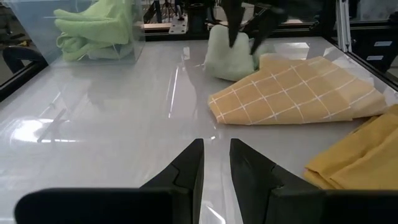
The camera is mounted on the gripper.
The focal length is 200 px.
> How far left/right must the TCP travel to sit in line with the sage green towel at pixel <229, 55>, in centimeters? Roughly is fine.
The left/right displacement of the sage green towel at pixel <229, 55> relative to the tool tip is 5 cm right.
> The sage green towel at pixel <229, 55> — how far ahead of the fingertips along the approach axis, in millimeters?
Counting only the direction the gripper points, the sage green towel at pixel <229, 55> is ahead of the jaw tips by 313 mm.
